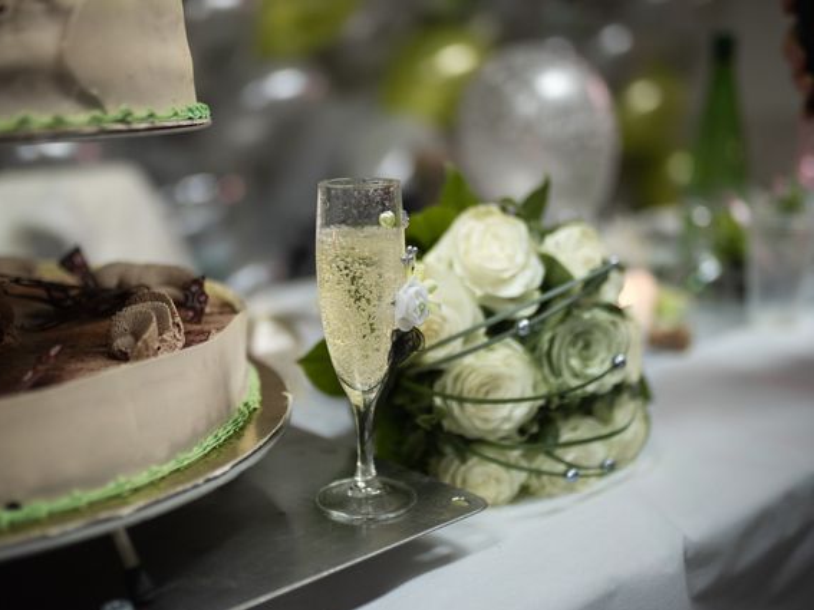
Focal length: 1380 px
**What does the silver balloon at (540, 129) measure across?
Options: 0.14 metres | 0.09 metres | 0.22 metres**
0.22 metres

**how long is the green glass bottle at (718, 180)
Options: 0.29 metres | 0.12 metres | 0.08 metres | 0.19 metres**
0.29 metres

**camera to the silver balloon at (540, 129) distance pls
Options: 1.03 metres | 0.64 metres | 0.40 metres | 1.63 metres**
1.63 metres

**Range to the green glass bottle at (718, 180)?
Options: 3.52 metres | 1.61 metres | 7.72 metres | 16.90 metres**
1.61 metres

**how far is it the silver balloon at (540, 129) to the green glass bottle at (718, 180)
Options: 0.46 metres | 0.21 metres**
0.21 metres

